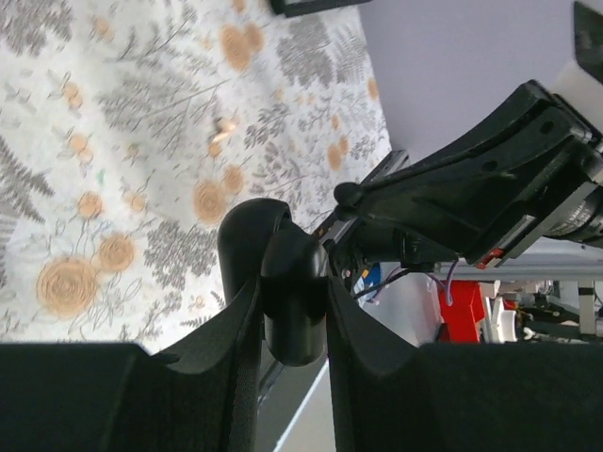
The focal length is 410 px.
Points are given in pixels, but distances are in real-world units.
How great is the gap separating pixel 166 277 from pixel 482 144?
25.6 centimetres

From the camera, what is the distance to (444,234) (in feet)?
0.842

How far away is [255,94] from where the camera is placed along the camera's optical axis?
17.79 inches

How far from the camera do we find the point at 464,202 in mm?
245

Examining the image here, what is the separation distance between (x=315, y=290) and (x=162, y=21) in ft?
1.042

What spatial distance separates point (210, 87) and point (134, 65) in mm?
83

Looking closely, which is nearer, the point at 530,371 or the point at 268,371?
the point at 530,371

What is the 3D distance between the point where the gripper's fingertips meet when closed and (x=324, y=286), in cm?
1.4

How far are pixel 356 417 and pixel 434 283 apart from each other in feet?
3.056

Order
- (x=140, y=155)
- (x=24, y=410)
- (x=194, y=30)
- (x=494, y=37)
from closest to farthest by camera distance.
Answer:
1. (x=24, y=410)
2. (x=140, y=155)
3. (x=194, y=30)
4. (x=494, y=37)

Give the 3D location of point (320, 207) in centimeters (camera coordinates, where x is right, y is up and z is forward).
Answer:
(2.6, 2.5, 54.9)

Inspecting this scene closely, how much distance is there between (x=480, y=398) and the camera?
0.032 meters

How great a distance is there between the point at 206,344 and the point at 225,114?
35.8 centimetres

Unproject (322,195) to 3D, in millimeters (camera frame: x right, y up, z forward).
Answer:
(29, 42, 558)

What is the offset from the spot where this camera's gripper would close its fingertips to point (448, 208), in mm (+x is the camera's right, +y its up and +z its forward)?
(92, 31, 100)

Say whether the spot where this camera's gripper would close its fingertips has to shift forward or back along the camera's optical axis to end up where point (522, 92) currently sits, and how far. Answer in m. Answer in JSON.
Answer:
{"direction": "forward", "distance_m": 0.082}

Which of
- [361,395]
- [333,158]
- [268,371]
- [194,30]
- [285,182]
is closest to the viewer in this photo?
[361,395]

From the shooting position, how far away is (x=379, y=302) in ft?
2.237

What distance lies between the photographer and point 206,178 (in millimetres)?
381

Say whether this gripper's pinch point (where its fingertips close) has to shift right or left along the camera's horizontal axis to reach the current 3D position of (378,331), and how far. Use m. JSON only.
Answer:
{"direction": "right", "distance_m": 0.019}

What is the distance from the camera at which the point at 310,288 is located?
136 millimetres

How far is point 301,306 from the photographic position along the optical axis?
13.7cm

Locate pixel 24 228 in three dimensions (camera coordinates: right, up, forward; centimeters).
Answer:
(-17.2, -0.2, 25.1)

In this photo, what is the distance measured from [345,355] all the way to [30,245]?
246mm

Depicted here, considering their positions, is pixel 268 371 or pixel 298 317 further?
pixel 268 371

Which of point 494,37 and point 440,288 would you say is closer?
point 494,37

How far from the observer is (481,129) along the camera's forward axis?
0.791 ft
